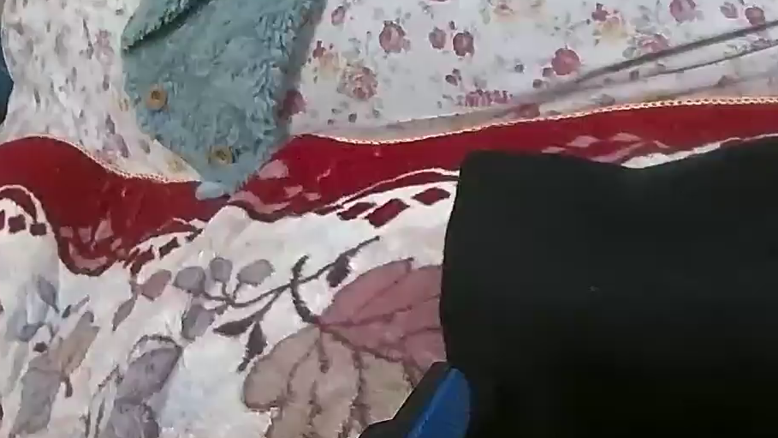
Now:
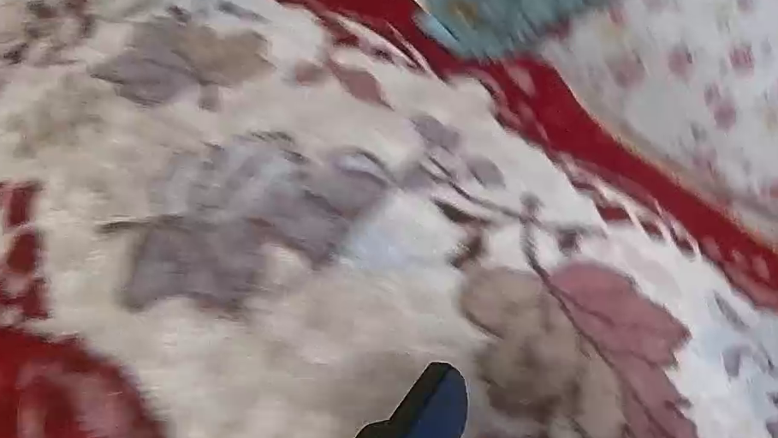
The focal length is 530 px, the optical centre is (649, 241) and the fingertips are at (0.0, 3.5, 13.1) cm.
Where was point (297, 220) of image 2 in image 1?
[114, 426]
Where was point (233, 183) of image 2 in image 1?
[96, 432]
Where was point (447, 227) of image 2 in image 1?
[232, 343]
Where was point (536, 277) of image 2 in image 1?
[310, 327]
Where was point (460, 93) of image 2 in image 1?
[215, 227]
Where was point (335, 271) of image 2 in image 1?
out of view
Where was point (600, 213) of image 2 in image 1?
[371, 222]
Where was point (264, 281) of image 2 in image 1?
out of view
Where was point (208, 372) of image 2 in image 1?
out of view
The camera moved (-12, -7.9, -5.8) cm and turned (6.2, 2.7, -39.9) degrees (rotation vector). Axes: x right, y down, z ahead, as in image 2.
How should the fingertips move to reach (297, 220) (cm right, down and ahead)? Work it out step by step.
In image 1: (114, 426)
Lens distortion: too large to triangulate
Estimated depth ~ 20.3 cm
Right of the camera ~ -16.1 cm
Down from the camera ~ -0.9 cm
Offset = (right, down, depth) - fingertips = (-16.1, -0.9, 20.3) - (0.0, 3.5, 13.1) = (-16.1, -4.4, 7.2) cm
Between the fingers? no
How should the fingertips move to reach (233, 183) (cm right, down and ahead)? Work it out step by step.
In image 1: (96, 432)
Lens distortion: too large to triangulate
Estimated depth ~ 19.8 cm
Right of the camera ~ -20.3 cm
Down from the camera ~ -2.8 cm
Offset = (right, down, depth) - fingertips = (-20.3, -2.8, 19.8) - (0.0, 3.5, 13.1) = (-20.3, -6.3, 6.7) cm
Between the fingers? no
